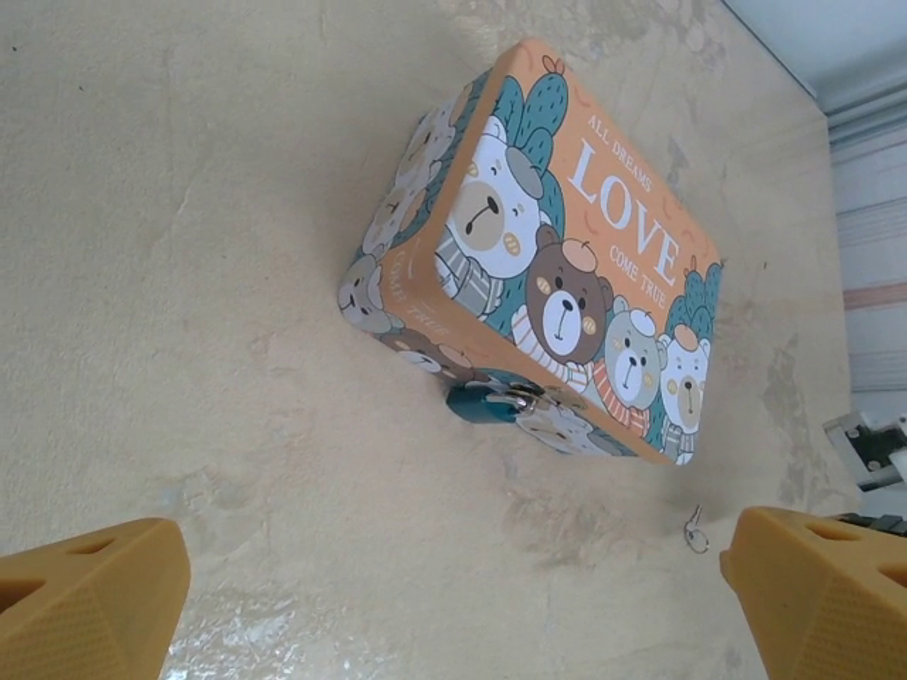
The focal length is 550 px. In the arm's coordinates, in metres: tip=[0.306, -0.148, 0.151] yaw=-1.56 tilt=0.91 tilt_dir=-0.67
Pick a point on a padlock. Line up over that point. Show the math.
Padlock: at (489, 403)
Where the gripper would land: (209, 489)
Gap right in the picture ≈ 0.111 m
Gap up in the picture ≈ 0.036 m
Picture right, in the arm's axes = (cos(yaw), sin(yaw)) = (cos(-1.56), sin(-1.56)) = (0.011, -1.000)
Picture up, in the arm's axes = (-sin(yaw), cos(yaw)) = (1.000, 0.011)
Move = gap right * picture right + gap up * picture up = 0.111 * (0.011, -1.000) + 0.036 * (1.000, 0.011) = (0.037, -0.111) m
Goal = tip + move = (0.306, -0.148) + (0.037, -0.111) = (0.343, -0.259) m
Length of the move = sqrt(0.037^2 + (-0.111)^2) = 0.117 m
Lined up already (within 0.02 m)? 0.117 >= 0.02, so no
